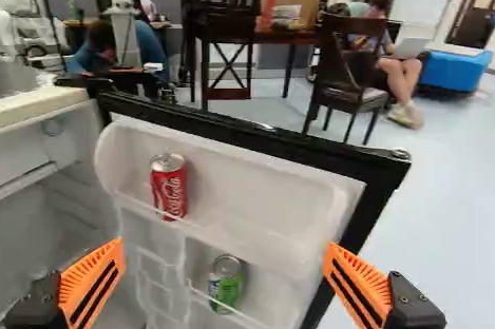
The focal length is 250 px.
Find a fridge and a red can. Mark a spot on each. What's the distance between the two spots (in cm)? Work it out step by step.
Fridge: pixel (274, 193), depth ~ 36.2 cm
Red can: pixel (169, 167), depth ~ 37.6 cm
Offset across the image ~ 15.9 cm
Depth offset = 37.6 - 36.2 = 1.4 cm
Total distance = sqrt(offset across the image**2 + depth offset**2) = sqrt(15.9**2 + 1.4**2) = 16.0 cm
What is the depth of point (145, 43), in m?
1.655
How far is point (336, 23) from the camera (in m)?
1.544
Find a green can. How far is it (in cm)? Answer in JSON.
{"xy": [225, 277], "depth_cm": 44.1}
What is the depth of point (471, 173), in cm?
183.4
